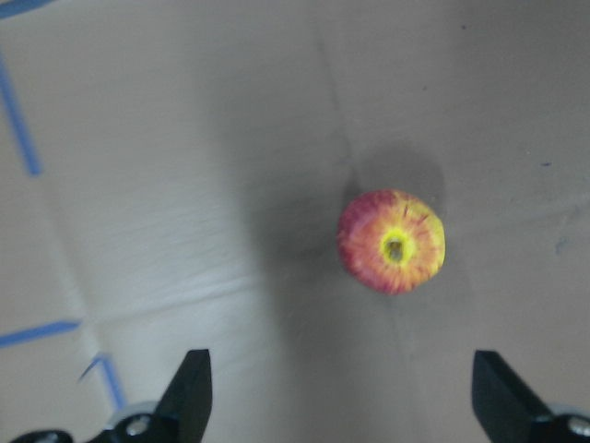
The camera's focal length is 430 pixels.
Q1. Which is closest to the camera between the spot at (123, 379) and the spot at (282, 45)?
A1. the spot at (282, 45)

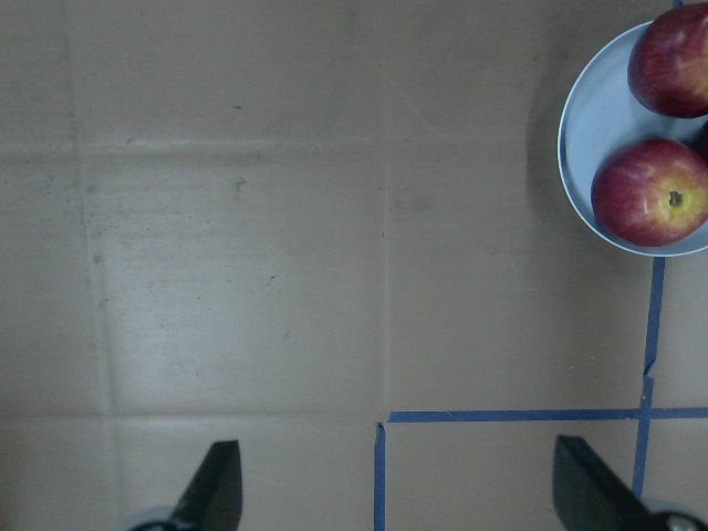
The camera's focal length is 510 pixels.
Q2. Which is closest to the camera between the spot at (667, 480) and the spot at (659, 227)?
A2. the spot at (659, 227)

